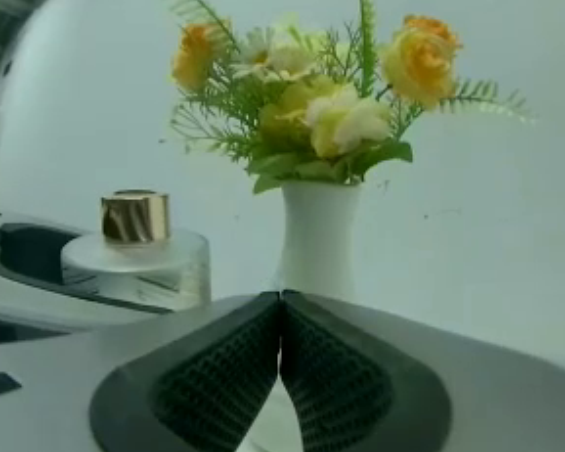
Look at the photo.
### What depth does the camera see the white vase near x=319, y=235 at, in inches?
7.4

### Determine whether the point at x=476, y=16 is positioned at a distance of less than 20 inches from the camera. (yes/no)
yes

### Distance between the white vase near x=319, y=235 and the point at x=476, y=16 please
(Unit: inches)
16.0

### Compute the depth of the point at x=366, y=237 in camera coordinates. (Unit: inches)
16.0

### i need the depth for the point at x=446, y=47
(Unit: inches)
4.7

